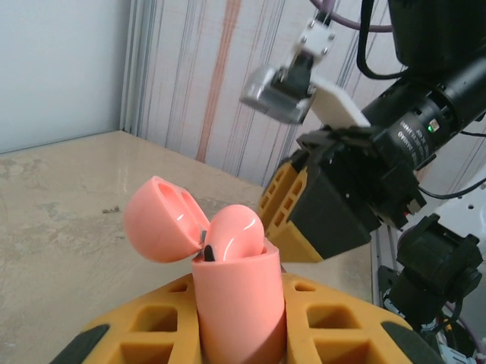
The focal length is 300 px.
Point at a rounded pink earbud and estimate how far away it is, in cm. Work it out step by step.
Position in the image: (235, 227)
Endpoints: (207, 237), (263, 226)
Apparent size = sqrt((263 - 207)**2 + (237 - 226)**2) = 57 px
Physical size ~ 1.4 cm
Depth = focal length * physical size / apparent size = 300 * 1.4 / 57 = 7.4 cm
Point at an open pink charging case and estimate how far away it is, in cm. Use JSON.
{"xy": [239, 296], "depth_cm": 6.1}
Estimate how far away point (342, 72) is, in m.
0.658
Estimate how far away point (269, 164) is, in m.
0.780
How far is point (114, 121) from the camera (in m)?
0.924
